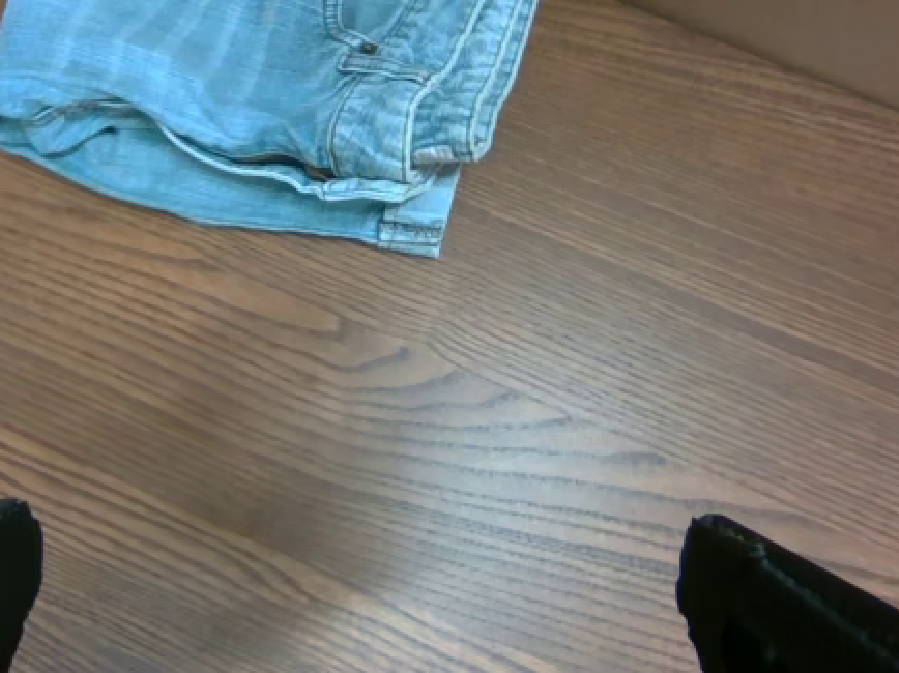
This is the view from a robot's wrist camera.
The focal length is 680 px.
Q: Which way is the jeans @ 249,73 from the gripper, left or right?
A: left
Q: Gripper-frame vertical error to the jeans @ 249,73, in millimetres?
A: up: 27mm
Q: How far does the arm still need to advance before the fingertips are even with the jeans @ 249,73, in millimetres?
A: roughly 283mm
